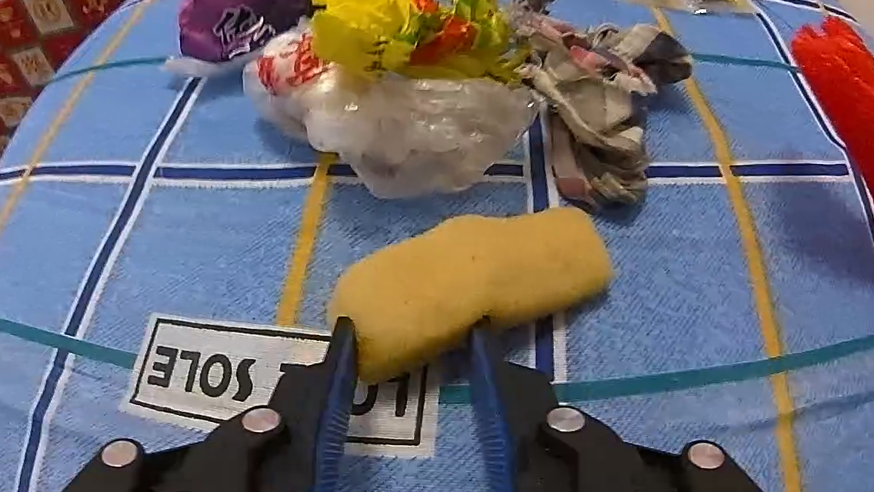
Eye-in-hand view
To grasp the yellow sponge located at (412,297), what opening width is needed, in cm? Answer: 2.7
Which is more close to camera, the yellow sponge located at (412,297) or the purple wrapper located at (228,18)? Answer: yellow sponge
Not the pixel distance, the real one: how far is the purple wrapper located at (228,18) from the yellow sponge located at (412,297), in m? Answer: 0.160
